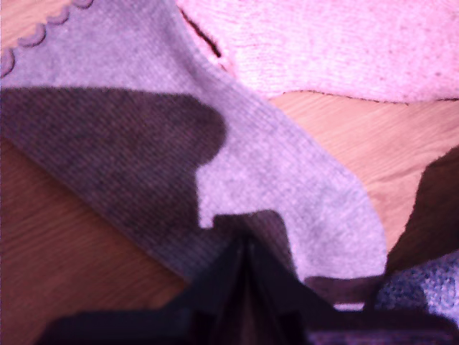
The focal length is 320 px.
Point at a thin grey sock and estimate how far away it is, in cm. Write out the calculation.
Position in the image: (287, 165)
Opposite edges: (42, 23), (305, 278)
Apparent size = √((305 − 42)² + (278 − 23)²) = 366 px
Real size ≈ 14.4 cm
Depth = focal length × real size ÷ apparent size = 320 × 14.4 ÷ 366 = 12.6 cm
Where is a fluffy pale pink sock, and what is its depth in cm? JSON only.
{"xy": [344, 43], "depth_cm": 15.1}
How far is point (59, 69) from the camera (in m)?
0.121
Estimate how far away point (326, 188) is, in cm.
13.4
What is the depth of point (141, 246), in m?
0.124
